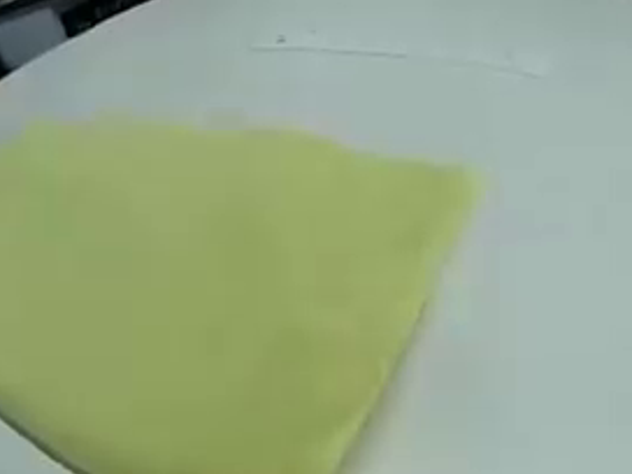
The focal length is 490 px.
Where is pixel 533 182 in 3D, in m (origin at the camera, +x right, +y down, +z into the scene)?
(0.117, -0.031, 0.245)

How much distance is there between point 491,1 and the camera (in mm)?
580

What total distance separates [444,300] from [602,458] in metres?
0.087

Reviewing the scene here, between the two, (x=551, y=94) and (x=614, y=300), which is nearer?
(x=614, y=300)

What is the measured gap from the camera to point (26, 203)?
11.18 inches

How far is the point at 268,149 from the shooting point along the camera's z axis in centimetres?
29.1

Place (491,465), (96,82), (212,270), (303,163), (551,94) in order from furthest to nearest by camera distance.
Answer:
(96,82)
(551,94)
(303,163)
(212,270)
(491,465)

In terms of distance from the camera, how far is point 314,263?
21.0 cm

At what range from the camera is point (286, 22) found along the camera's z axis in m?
0.545

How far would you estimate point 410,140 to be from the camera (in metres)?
0.288

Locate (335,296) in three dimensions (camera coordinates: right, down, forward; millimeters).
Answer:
(8, 23, 194)

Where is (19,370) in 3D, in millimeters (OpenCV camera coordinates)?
(-125, 55, 175)

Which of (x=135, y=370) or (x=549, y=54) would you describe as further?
(x=549, y=54)

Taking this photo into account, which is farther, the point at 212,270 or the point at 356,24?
the point at 356,24

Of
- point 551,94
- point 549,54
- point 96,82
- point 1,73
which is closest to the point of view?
point 551,94

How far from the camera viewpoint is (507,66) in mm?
380

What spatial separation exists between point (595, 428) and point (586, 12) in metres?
0.623

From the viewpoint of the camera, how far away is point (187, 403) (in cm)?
15.9

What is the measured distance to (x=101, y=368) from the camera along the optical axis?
0.174 meters

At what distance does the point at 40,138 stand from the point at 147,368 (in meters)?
0.296

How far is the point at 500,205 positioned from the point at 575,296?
0.065 meters

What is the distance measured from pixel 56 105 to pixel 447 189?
1.329 feet

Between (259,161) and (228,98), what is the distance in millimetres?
116
